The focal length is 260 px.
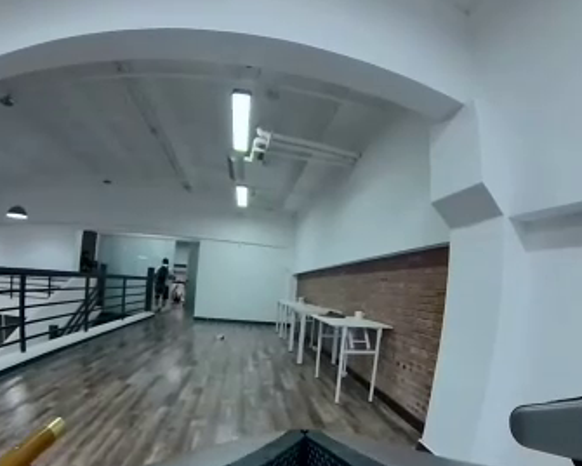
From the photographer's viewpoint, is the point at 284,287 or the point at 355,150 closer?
the point at 355,150

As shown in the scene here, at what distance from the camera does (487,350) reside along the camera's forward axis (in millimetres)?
1033

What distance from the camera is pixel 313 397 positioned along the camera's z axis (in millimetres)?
2114

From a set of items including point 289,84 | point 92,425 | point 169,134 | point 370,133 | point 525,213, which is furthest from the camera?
point 169,134

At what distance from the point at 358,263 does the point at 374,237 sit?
62.1cm

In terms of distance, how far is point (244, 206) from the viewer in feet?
19.486

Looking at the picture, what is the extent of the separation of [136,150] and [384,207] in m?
4.394

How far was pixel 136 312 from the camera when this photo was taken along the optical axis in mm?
5246

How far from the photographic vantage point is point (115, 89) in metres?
2.948

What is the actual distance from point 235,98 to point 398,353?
288.9 cm

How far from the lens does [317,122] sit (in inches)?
133.96

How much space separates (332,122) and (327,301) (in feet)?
8.640

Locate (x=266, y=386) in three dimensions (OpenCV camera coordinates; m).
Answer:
(-0.256, 1.510, 2.302)

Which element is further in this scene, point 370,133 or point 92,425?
point 370,133

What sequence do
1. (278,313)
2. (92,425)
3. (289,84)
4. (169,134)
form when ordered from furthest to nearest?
(278,313) > (169,134) > (289,84) > (92,425)

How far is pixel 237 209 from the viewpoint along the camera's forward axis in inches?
241.20

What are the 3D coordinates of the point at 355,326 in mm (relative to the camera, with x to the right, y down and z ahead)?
(573, 806, 2177)

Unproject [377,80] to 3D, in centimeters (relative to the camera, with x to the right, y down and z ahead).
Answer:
(44.4, -82.7, 134.6)

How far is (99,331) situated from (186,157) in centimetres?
338.5

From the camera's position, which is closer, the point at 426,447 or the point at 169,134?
the point at 426,447

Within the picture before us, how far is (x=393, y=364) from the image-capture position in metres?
2.053

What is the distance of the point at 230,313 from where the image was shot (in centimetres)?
571.3

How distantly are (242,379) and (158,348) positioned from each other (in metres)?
1.607
